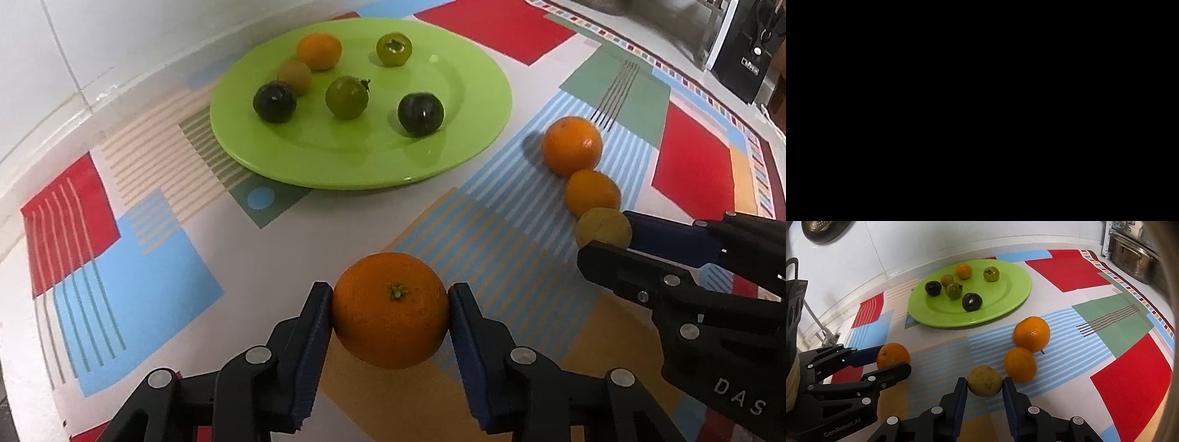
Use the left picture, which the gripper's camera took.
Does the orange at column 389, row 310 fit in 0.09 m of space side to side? Yes
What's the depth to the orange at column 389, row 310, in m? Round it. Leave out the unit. 0.10
